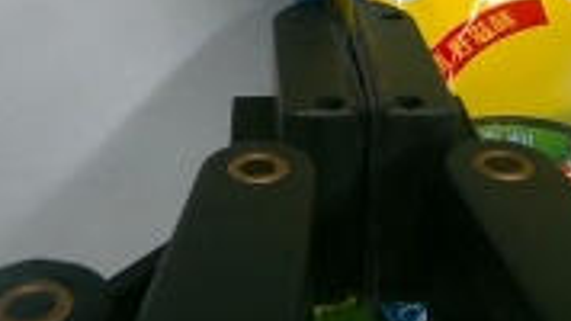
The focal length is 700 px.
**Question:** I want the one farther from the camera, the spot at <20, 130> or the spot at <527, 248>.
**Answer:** spot at <20, 130>

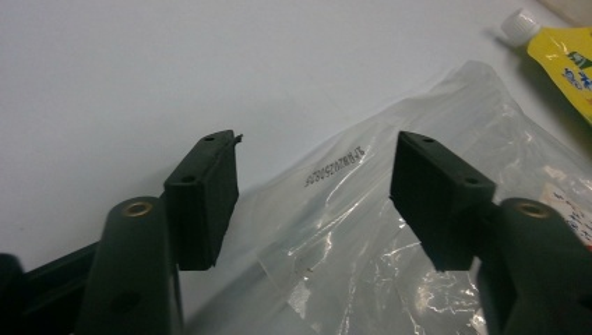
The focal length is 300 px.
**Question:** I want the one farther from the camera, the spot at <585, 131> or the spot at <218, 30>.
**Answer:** spot at <585, 131>

